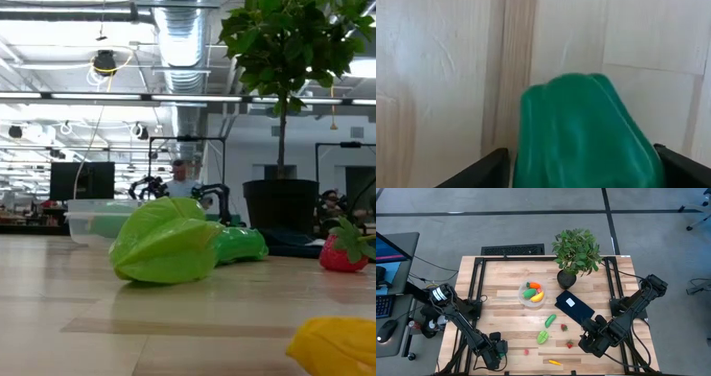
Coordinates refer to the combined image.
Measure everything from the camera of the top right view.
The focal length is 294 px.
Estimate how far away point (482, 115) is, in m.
0.110
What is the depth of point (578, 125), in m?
0.085
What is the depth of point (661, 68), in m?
0.118
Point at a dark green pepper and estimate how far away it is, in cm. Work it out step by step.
Position in the image: (584, 170)
Edges: (515, 170), (662, 170)
Apparent span = 662 - 515 = 147 px
True span: about 4.2 cm
Distance from the camera = focal length * true span / apparent span = 294 * 4.2 / 147 = 8.4 cm
